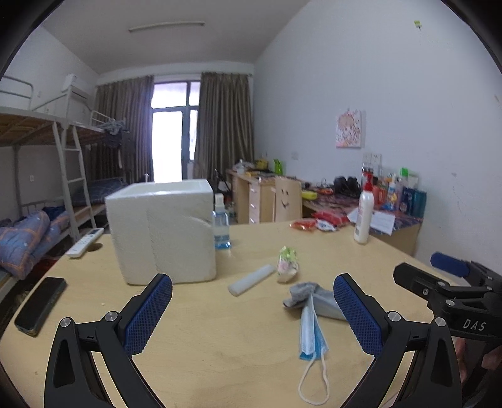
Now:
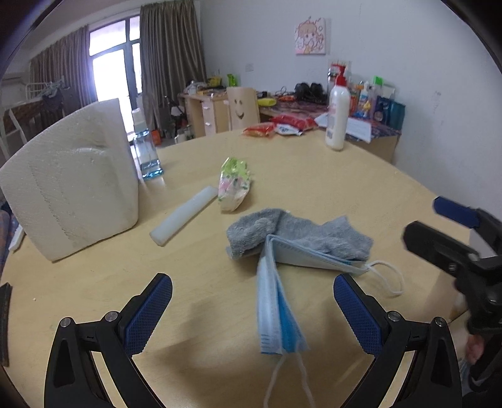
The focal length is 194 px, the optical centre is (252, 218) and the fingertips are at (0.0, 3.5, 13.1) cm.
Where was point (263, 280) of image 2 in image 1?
[305, 318]
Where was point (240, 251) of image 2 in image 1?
[297, 300]
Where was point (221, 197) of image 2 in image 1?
[280, 272]
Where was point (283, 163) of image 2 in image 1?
[321, 254]
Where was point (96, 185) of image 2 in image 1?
[197, 245]
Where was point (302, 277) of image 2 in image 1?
[330, 324]
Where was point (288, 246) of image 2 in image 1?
[322, 301]
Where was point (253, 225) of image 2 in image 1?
[305, 286]
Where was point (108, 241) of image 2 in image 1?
[189, 285]
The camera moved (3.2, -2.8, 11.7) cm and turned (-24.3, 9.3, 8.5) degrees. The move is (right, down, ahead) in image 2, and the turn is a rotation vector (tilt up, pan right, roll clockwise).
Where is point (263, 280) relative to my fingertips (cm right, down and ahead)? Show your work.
Match in image 1: (305, 318)
Lens distortion: too large to triangulate
Depth ≈ 12.8 cm
Right of the camera ≈ 0.8 cm
Down from the camera ≈ 4.3 cm
Offset = (right, down, depth) − fingertips = (0.8, 4.3, 12.8) − (0.0, 3.5, 13.1) = (0.8, 0.8, -0.3) cm
Between the fingers? yes
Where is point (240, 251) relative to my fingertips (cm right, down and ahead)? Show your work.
Match in image 1: (297, 300)
Lens distortion: too large to triangulate
Depth ≈ 13.1 cm
Right of the camera = (x − centre x) × depth / focal length = (240 − 252) × 13.1 / 194 = -0.8 cm
Down from the camera = (y − centre y) × depth / focal length = (251 − 218) × 13.1 / 194 = 2.2 cm
Offset = (right, down, depth) − fingertips = (-0.8, 2.2, 13.1) − (0.0, 3.5, 13.1) = (-0.8, -1.3, 0.0) cm
Between the fingers? maybe
